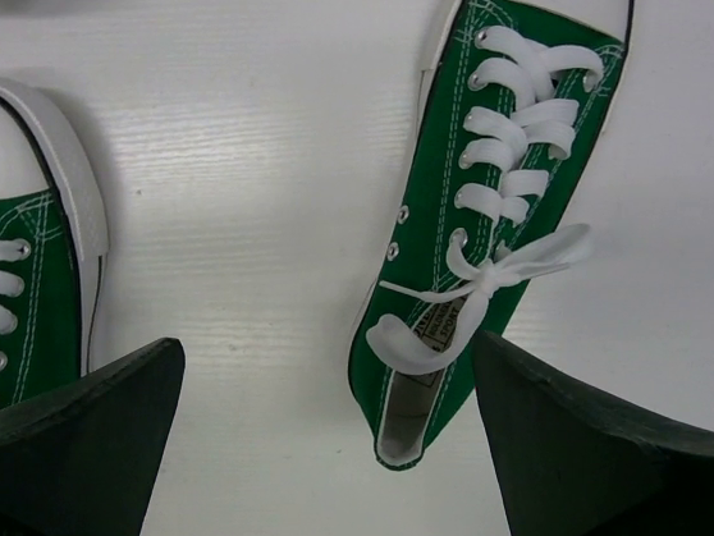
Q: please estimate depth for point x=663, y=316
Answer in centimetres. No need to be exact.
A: Roughly 28 cm.
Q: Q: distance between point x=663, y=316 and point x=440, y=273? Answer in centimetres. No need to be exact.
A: ~16 cm
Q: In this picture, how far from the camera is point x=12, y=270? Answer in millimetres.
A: Roughly 224 mm.
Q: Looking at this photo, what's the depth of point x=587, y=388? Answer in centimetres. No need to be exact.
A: Close to 10 cm.
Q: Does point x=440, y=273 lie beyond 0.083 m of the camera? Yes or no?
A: Yes.
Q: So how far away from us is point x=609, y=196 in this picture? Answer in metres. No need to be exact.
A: It's about 0.27 m away.
